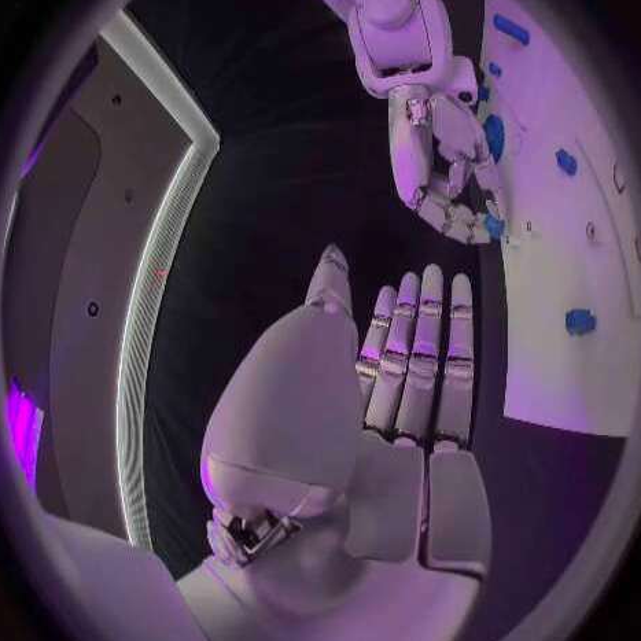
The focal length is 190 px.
the surface at (424, 249) camera depth: 22 inches
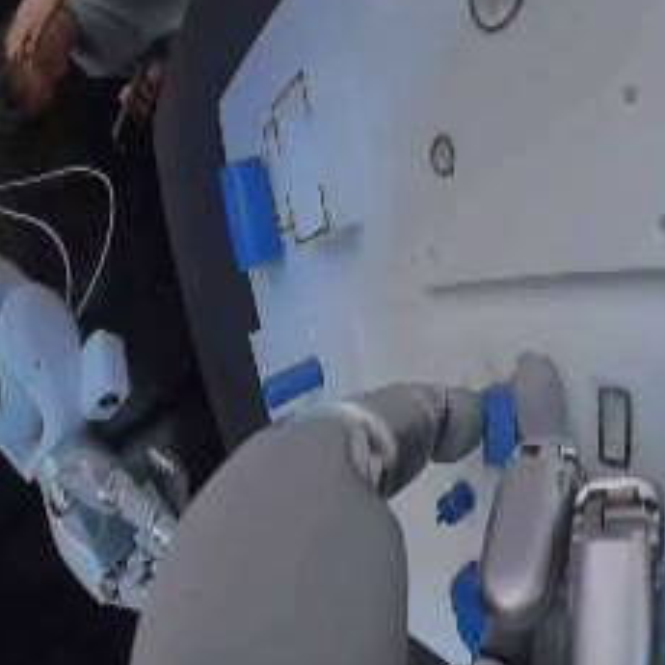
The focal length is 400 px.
the surface at (435, 510) camera depth: 8 inches
